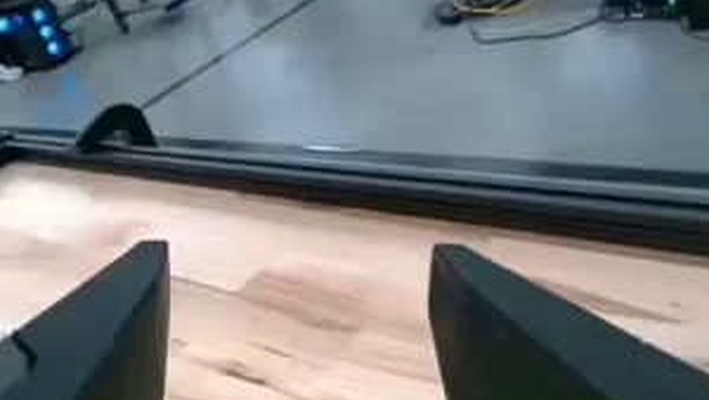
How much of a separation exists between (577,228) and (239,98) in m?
3.13

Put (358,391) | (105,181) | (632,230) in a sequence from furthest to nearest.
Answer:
(105,181) → (632,230) → (358,391)

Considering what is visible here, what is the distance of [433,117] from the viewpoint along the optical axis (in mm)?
2758

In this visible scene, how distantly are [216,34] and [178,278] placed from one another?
421.8 cm

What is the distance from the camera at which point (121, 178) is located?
2.121ft

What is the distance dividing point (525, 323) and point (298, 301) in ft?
1.14

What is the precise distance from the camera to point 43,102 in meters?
4.25

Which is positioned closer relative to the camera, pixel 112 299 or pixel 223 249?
pixel 112 299

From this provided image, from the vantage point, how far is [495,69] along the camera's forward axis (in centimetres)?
298.2

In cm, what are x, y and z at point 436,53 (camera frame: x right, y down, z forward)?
(33.0, -62.0, 329.3)

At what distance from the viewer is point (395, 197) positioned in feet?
1.57

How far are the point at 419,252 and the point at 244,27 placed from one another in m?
4.19

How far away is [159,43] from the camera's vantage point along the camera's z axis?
466.3 cm

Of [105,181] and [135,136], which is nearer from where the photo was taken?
[105,181]

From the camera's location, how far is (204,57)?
4.13m

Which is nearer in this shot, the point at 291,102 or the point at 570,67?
the point at 570,67

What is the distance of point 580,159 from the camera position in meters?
2.29

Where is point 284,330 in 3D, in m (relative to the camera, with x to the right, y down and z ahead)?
(-0.038, 0.068, 0.408)

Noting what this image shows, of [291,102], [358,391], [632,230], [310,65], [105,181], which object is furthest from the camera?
[310,65]

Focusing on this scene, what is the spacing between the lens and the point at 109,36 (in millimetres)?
5216

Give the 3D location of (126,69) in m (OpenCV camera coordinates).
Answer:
(-1.354, -0.769, 4.374)

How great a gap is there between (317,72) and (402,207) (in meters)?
3.06

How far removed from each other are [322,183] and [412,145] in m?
2.12
